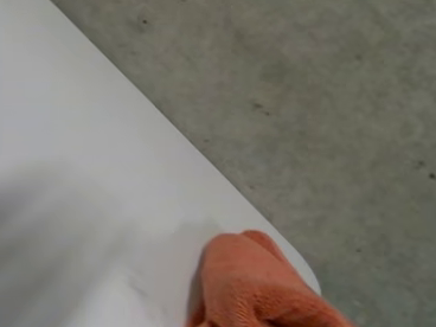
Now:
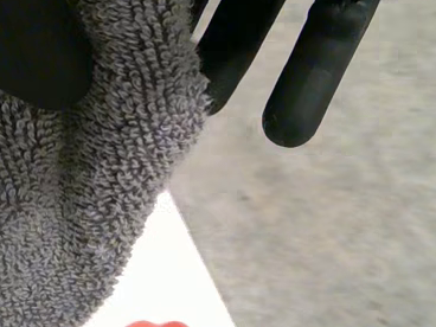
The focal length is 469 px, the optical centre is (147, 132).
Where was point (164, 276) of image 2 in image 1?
[211, 201]
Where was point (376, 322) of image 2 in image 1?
[426, 181]
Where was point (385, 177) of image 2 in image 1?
[391, 31]
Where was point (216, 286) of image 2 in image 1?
[256, 207]
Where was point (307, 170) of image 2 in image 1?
[312, 52]
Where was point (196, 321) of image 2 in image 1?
hidden
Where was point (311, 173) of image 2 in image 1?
[317, 54]
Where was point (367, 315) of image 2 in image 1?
[416, 177]
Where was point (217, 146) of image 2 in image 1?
[213, 61]
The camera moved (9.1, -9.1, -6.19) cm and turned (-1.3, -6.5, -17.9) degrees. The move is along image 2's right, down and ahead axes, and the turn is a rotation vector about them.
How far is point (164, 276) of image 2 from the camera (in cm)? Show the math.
Match in image 1: (211, 201)
Lens distortion: small
Without the rotation = (211, 201) rotated by (1.3, 6.5, 17.9) degrees = (242, 216)
Disparity in x = 242 - 164 = 78 px
Pixels from centre = 242 - 147 = 95 px
Depth = (focal length · move right - pixels from centre · move ahead) / disparity = (469 · 9.1 - 95 · (-6.19)) / 78 = (4267.9 - (-588.05)) / 78 = 4855.95 / 78 = 62.3 cm
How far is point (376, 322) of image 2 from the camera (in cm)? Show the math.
Match in image 1: (426, 181)
Lens distortion: small
Without the rotation = (426, 181) rotated by (1.3, 6.5, 17.9) degrees = (471, 272)
Disparity in x = 471 - 376 = 95 px
Pixels from centre = 471 - 147 = 324 px
Depth = (focal length · move right - pixels from centre · move ahead) / disparity = (469 · 9.1 - 324 · (-6.19)) / 95 = (4267.9 - (-2005.56)) / 95 = 6273.46 / 95 = 66.0 cm
